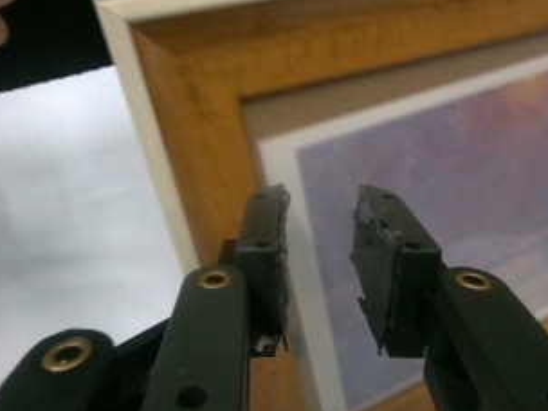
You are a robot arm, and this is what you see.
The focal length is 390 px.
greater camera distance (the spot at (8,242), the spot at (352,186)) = The spot at (8,242).
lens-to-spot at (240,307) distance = 6.5 centimetres.
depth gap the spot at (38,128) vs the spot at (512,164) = 21.7 centimetres.
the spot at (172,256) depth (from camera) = 27.0 centimetres.
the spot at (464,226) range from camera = 15.7 centimetres.
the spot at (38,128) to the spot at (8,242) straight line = 13.8 centimetres.
